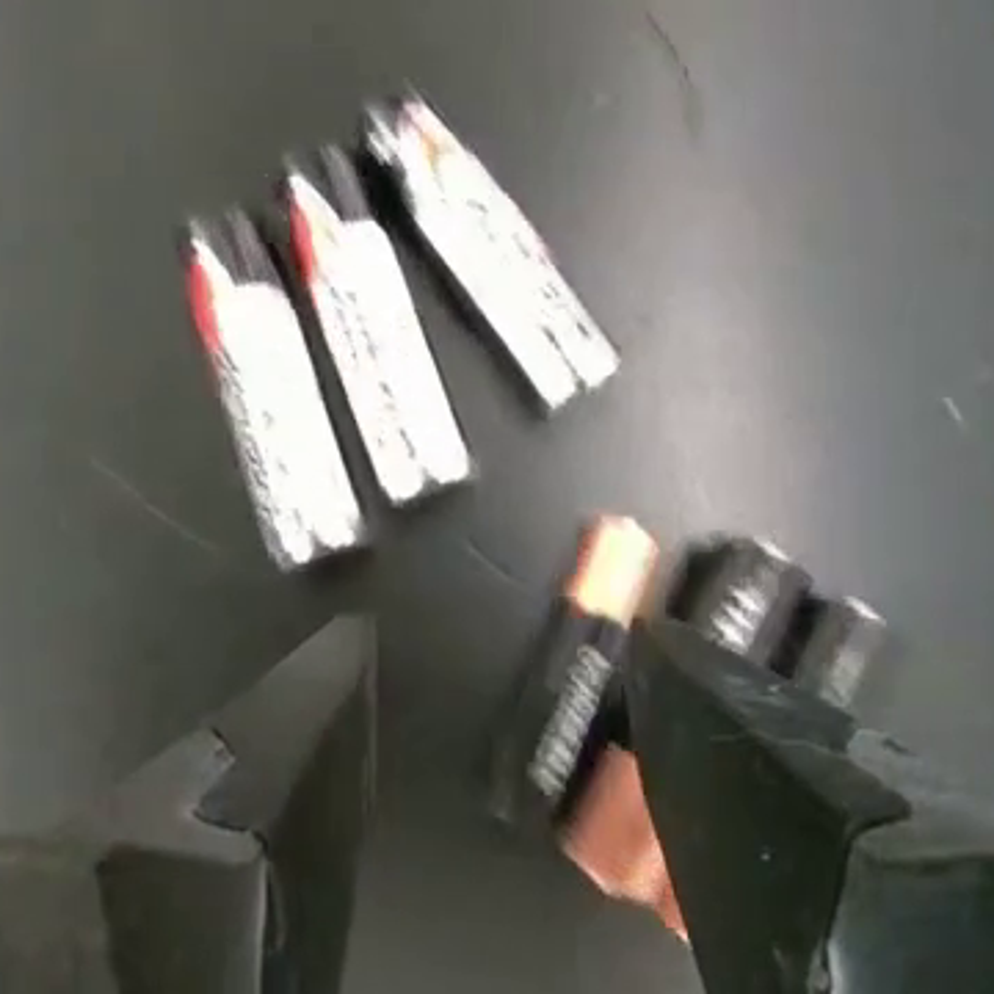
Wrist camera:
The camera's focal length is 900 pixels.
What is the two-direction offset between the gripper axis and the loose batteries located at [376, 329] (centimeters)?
1.5 cm to the left and 3.4 cm up
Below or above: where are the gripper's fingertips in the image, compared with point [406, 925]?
above
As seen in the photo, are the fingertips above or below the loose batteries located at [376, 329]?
below
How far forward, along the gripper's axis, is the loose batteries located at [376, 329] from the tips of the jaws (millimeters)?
33 mm
